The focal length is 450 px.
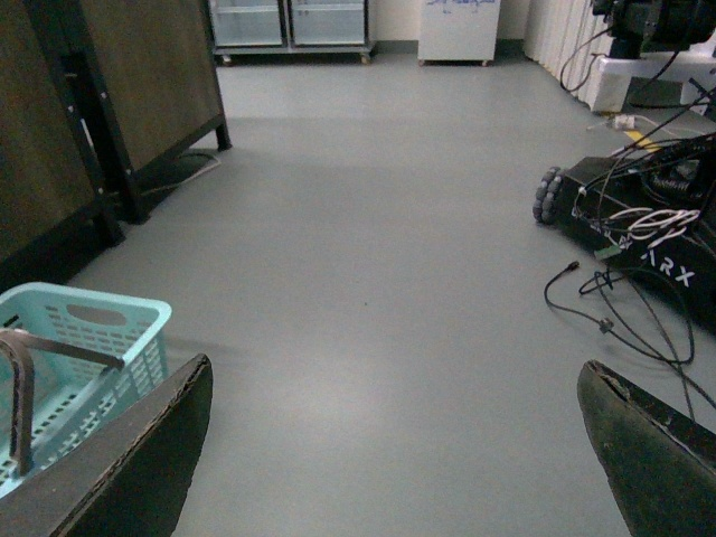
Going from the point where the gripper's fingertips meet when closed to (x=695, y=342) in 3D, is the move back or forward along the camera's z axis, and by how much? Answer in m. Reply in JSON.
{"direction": "forward", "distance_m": 0.728}

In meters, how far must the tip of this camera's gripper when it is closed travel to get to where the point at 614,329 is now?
0.916

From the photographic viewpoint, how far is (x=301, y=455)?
66.9 centimetres

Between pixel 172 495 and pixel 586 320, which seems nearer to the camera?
pixel 172 495

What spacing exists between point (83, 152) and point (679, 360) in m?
1.339

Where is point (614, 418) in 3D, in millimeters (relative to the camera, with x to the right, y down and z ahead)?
(50, 28, 86)

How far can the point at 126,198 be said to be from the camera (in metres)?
1.245

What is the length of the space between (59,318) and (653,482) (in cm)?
84.9

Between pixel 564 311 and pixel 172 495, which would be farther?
pixel 564 311

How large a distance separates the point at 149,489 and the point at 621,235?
1073mm

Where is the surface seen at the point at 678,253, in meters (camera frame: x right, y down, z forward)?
(0.612, -0.039, 0.843)

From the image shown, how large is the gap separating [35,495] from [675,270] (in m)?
1.034

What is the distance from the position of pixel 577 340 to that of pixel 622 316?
0.448 ft

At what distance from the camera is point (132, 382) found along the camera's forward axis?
61.2 centimetres

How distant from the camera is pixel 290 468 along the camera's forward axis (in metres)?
0.653

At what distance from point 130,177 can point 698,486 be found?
137.6 cm

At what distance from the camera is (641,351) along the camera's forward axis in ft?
2.696

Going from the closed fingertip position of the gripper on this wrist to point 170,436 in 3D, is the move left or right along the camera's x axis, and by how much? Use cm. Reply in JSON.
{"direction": "left", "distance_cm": 4.1}

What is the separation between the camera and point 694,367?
0.771 m

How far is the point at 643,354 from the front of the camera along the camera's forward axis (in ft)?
2.682

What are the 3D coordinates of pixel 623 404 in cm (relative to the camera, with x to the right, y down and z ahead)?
(5.0, 2.5, 8.4)

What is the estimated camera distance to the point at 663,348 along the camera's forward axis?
2.666 ft

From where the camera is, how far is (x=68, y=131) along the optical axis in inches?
39.94

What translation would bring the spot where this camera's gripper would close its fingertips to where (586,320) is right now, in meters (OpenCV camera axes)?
(0.460, 0.073, 0.806)

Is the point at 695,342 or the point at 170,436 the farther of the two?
the point at 695,342
